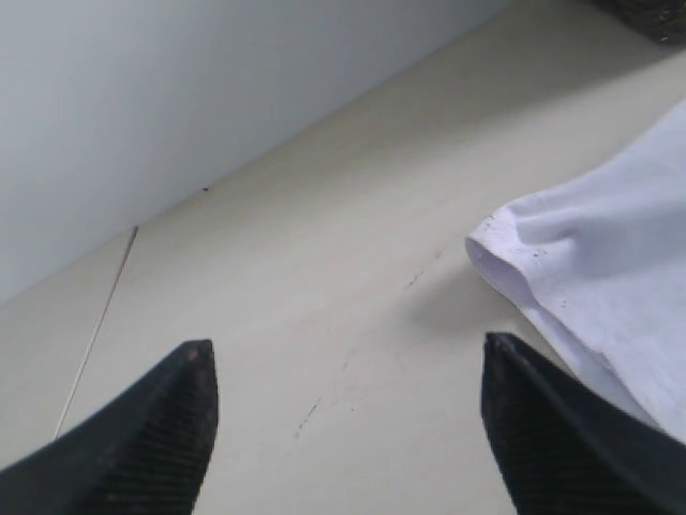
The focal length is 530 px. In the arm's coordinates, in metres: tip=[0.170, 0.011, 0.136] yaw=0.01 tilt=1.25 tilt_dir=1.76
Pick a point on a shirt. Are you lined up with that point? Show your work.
Shirt: pixel (600, 247)
Going straight down, the gripper lands: below the picture
Offset right in the picture ≈ 0.084 m
Offset up in the picture ≈ 0.162 m
Picture right, in the arm's axes = (cos(yaw), sin(yaw)) = (cos(0.01), sin(0.01)) = (1.000, 0.010)
Picture up, in the arm's axes = (-sin(yaw), cos(yaw)) = (-0.010, 1.000)
Move = offset right × picture right + offset up × picture up = 0.084 × (1.000, 0.010) + 0.162 × (-0.010, 1.000) = (0.082, 0.163) m
New position = tip + move = (0.170, 0.011) + (0.082, 0.163) = (0.252, 0.174) m
Length of the move = √(0.082² + 0.163²) = 0.182 m
Lined up (within 0.02 m)? 0.182 ≥ 0.02, so no
